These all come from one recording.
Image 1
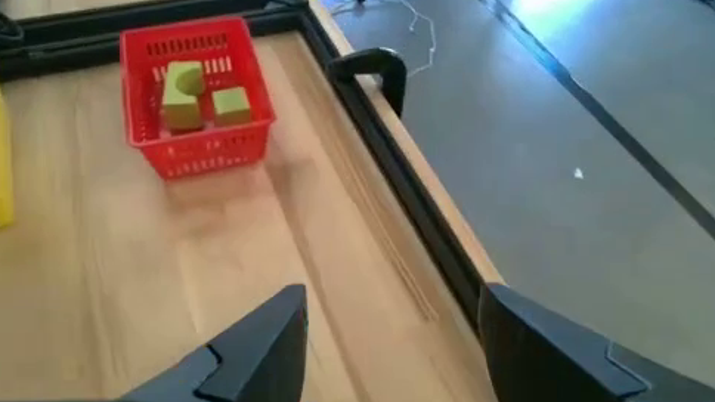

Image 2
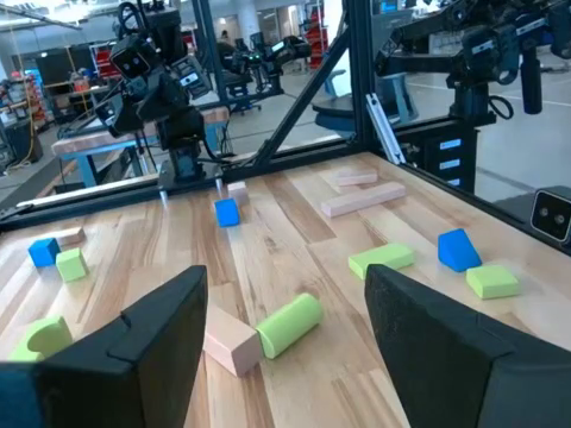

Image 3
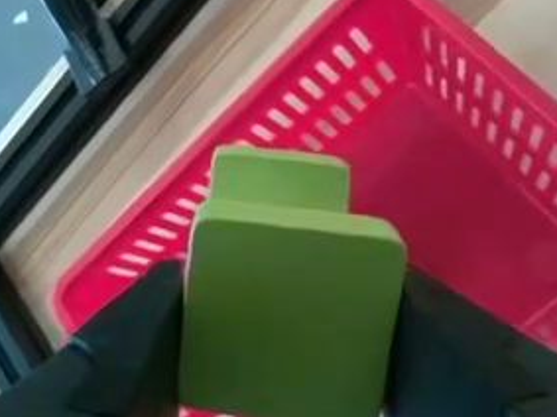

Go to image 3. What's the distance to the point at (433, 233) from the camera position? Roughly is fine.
It's 22 cm away.
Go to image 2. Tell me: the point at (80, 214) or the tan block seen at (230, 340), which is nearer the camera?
The tan block seen at (230, 340) is nearer the lens.
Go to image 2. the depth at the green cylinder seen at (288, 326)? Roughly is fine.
Depth: 32 cm.
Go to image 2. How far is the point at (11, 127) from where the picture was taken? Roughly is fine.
It's about 427 cm away.
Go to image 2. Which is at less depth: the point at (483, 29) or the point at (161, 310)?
I'd say the point at (161, 310).
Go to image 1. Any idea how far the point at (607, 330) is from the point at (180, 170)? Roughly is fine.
131 cm
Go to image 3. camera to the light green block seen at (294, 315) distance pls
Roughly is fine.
Estimated at 9 cm.
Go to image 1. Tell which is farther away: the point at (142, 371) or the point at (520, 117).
Farther: the point at (520, 117)
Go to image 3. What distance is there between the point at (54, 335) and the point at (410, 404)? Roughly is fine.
~23 cm
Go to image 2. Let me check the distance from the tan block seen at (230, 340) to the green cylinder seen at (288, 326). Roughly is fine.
About 5 cm apart.
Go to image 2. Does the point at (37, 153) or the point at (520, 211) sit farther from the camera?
It would be the point at (37, 153).
